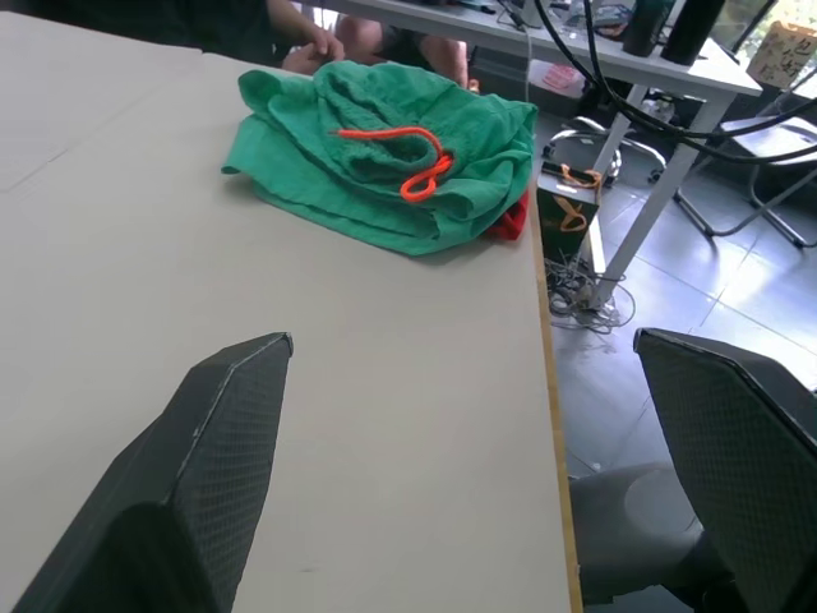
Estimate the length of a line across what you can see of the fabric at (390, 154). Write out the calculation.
Real size ≈ 23.3 cm
Edges: (252, 110), (519, 196)
Size in pixels = √((519 − 252)² + (196 − 110)²) = 281 px
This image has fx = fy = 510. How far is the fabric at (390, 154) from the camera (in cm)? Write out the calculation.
Distance from the camera = focal length × real size / size in pixels = 510 × 23.3 / 281 = 42.3 cm
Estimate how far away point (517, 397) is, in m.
0.28
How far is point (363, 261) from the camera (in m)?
0.35
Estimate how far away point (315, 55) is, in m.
0.94
